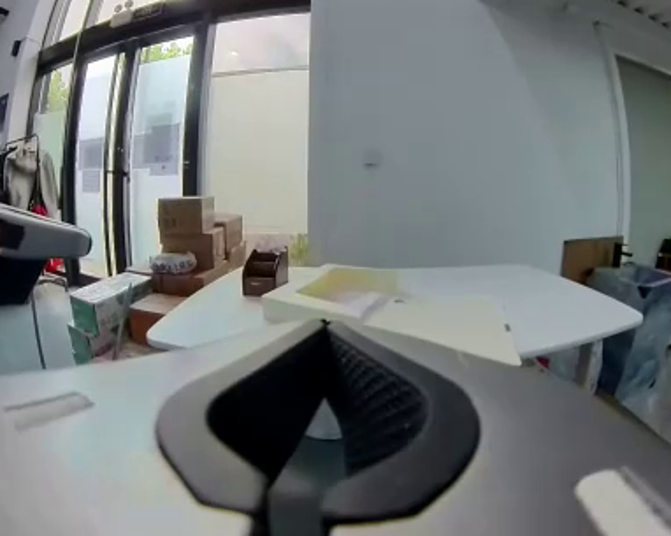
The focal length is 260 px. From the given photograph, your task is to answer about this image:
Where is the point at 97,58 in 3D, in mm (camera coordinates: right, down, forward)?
(-2436, -1896, 1522)

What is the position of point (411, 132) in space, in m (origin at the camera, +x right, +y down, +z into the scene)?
(0.456, -0.764, 1.365)

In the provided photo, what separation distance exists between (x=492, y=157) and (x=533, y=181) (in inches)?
13.07

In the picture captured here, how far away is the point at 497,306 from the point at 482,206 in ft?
3.401

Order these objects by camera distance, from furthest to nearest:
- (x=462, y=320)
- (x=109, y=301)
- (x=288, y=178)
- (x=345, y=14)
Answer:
(x=288, y=178)
(x=345, y=14)
(x=109, y=301)
(x=462, y=320)

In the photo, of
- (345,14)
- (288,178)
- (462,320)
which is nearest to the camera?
(462,320)

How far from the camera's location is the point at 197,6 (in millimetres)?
1325

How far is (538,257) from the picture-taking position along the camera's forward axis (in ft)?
5.045

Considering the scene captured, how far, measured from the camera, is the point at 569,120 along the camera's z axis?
1261 mm

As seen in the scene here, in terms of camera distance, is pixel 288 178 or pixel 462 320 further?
pixel 288 178

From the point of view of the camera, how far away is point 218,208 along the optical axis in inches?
75.60

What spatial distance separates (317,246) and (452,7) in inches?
70.95

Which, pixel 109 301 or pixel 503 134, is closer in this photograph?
pixel 109 301

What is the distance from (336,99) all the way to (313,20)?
1.906 ft

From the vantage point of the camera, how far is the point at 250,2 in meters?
1.318

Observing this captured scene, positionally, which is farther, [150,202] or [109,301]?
[150,202]

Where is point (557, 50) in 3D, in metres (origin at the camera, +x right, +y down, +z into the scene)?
(1.610, -1.381, 1.111)

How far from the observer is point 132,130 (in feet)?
5.780

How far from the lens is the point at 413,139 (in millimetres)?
1377

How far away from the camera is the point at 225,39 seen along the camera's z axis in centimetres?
151.2

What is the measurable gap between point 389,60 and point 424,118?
0.422m

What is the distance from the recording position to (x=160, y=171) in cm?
184.7

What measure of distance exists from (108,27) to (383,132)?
291.6 centimetres
